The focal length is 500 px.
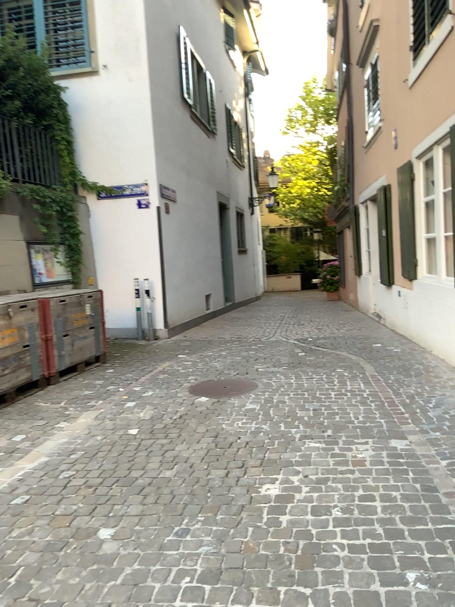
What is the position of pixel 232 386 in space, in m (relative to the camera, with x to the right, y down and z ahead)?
(0.06, 0.85, 4.80)

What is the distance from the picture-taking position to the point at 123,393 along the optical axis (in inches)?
191

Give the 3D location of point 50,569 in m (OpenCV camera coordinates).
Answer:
(-0.74, 1.15, 2.12)

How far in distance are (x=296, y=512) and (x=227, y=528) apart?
1.10ft

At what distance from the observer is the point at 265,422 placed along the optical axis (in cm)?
372

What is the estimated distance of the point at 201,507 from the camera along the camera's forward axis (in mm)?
2504

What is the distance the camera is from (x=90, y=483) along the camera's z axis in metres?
2.91

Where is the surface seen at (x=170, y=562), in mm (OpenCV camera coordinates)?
(-229, 1089, 2072)

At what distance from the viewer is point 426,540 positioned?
205 centimetres

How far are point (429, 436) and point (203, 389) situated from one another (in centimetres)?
219

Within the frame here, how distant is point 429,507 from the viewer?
2.31 metres

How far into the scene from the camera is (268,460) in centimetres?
301

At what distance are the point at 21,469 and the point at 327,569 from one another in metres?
2.14

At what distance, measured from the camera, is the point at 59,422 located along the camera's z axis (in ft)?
13.5

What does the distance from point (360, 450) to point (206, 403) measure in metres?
1.68

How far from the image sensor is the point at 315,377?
4.95m
